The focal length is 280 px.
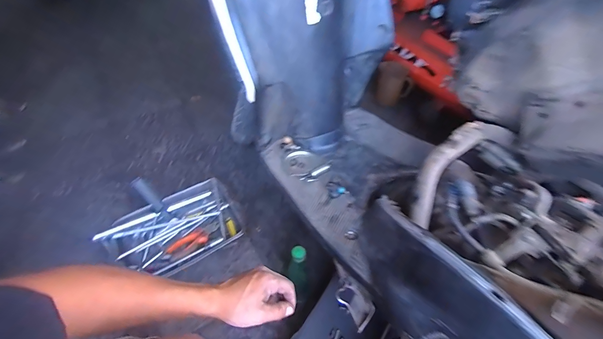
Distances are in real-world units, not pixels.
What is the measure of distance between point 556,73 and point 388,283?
0.375 meters

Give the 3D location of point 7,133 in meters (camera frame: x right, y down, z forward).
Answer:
(-1.173, -0.144, 1.134)

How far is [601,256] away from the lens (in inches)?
13.51

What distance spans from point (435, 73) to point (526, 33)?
799 mm

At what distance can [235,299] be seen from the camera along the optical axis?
409mm

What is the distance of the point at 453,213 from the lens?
40.9 cm

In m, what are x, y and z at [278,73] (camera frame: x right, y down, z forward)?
(-0.053, -0.218, 0.643)

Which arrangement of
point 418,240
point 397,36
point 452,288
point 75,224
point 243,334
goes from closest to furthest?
1. point 452,288
2. point 418,240
3. point 243,334
4. point 75,224
5. point 397,36

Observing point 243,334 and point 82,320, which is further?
point 243,334

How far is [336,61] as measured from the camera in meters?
0.651

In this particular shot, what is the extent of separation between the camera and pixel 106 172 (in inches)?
39.79

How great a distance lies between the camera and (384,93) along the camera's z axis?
1.193 m

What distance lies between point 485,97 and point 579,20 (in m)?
0.149

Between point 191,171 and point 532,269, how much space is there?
960 millimetres

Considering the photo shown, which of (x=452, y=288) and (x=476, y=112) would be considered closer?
(x=452, y=288)

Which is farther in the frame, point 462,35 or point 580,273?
point 462,35

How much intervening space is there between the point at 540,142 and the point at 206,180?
0.870 m

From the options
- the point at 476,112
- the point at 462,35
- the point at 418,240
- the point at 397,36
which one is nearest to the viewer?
the point at 418,240

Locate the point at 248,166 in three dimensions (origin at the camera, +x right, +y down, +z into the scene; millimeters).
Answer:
(-195, -11, 1046)

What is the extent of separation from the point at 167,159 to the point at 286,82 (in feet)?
2.077

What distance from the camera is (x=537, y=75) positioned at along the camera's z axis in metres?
0.396

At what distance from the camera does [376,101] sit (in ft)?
3.978

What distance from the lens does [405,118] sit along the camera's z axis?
1213 mm
